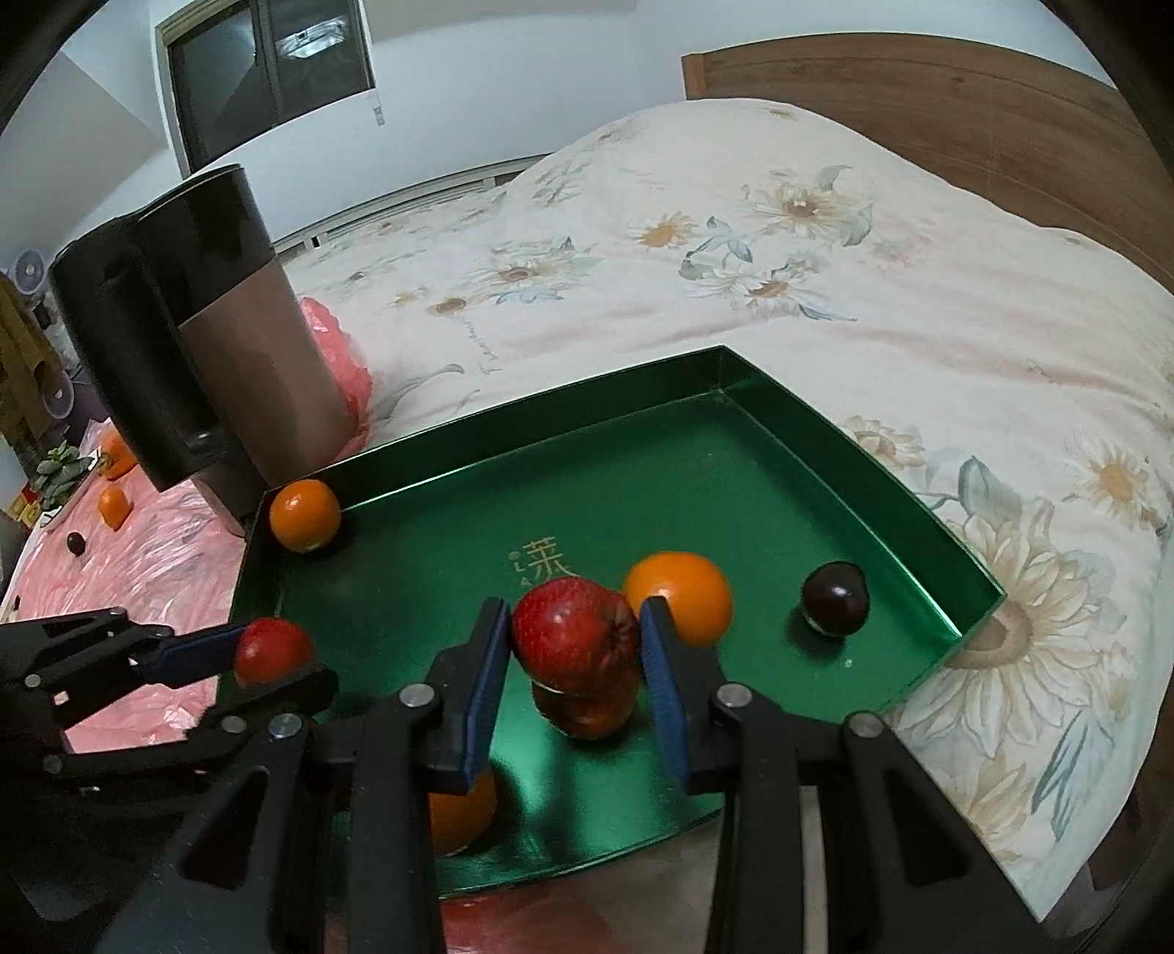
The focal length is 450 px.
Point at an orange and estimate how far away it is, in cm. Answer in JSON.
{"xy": [695, 588], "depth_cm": 13.7}
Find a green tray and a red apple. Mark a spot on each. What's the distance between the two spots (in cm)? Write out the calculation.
Green tray: at (695, 452), depth ≈ 23.8 cm
Red apple: at (577, 630), depth ≈ 10.1 cm
Gap across the image ≈ 8.4 cm
Depth gap = 23.8 - 10.1 = 13.7 cm
Distance = √(gap across the image² + depth gap²) = √(8.4² + 13.7²) = 16.1 cm
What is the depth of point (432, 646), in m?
0.171
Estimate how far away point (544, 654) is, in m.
0.101
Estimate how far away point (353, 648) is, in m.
0.174
